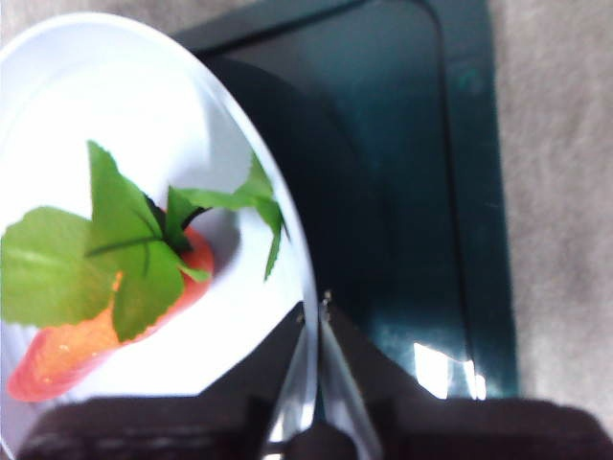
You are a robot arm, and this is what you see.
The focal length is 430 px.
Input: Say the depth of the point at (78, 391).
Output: 204 mm
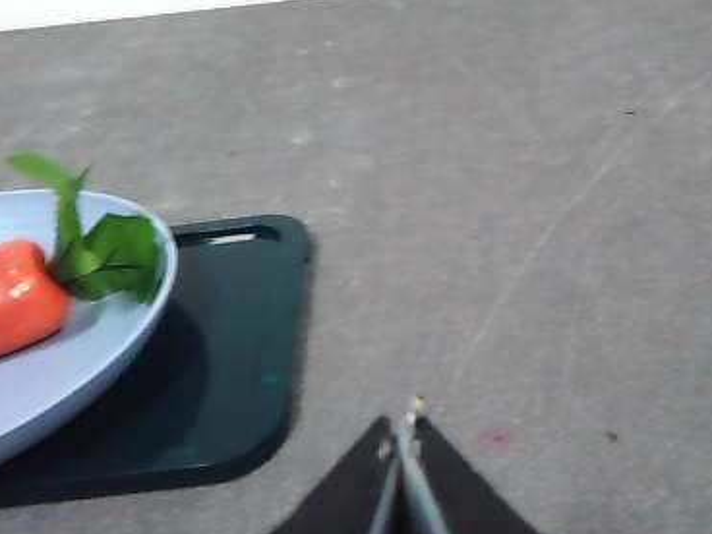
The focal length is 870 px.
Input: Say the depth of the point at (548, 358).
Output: 314 mm
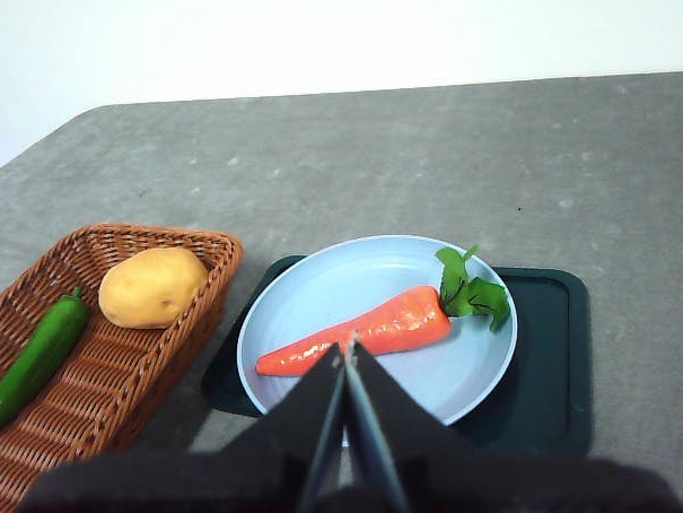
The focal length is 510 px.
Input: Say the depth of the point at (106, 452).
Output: 308 mm
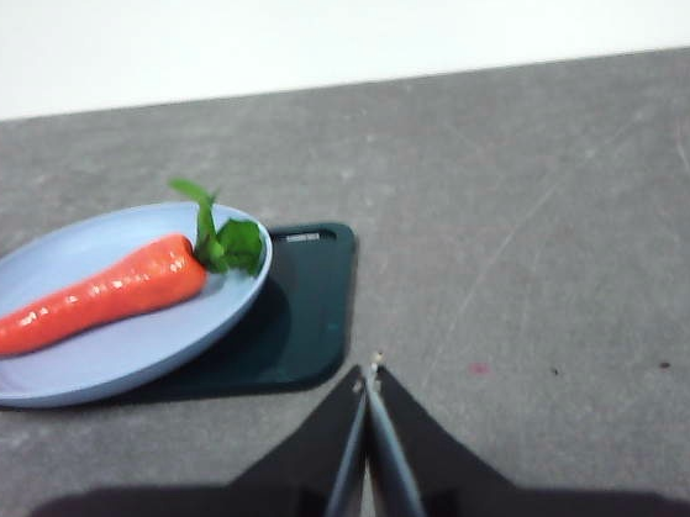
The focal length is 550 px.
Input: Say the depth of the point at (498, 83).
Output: 649 mm
